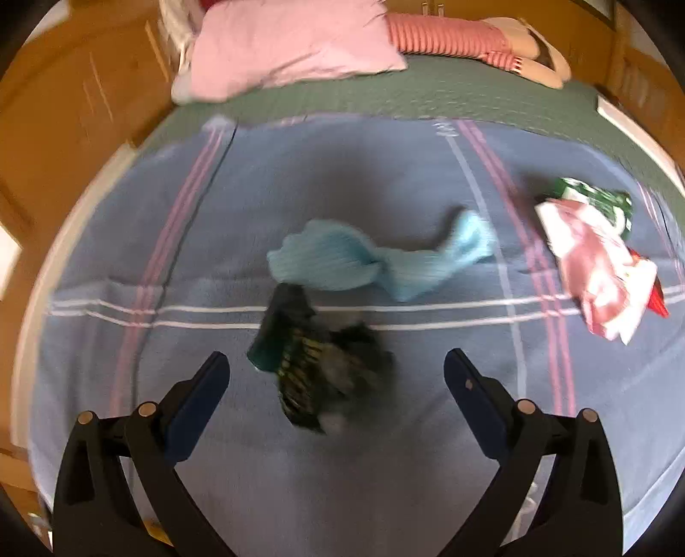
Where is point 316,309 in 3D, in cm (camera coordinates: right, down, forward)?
(-1.5, 2.0, 16.7)

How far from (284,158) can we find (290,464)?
10.85 inches

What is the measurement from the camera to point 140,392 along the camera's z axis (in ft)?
0.48

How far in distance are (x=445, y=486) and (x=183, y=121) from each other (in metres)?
0.69

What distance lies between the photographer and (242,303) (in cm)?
17.5

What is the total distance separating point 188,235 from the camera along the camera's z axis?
220 mm

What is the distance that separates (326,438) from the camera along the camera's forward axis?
12.6 cm

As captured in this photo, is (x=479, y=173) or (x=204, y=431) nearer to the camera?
(x=204, y=431)

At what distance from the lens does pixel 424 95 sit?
1.080ft

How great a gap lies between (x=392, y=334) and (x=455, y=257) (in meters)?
0.07

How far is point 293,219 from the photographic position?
209 mm

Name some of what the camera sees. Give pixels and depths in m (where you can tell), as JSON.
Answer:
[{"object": "pink pillow", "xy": [291, 46]}, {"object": "light blue knitted cloth", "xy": [377, 261], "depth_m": 0.150}, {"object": "dark crumpled wrapper", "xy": [317, 364], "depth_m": 0.111}]

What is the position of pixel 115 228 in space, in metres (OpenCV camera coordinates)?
(-0.290, -0.065, 0.245)

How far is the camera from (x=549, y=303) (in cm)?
14.5

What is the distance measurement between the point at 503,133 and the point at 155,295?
0.43 m

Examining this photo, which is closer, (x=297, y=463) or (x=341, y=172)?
(x=297, y=463)

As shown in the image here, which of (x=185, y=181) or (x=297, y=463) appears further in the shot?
(x=185, y=181)

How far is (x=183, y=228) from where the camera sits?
0.743 ft
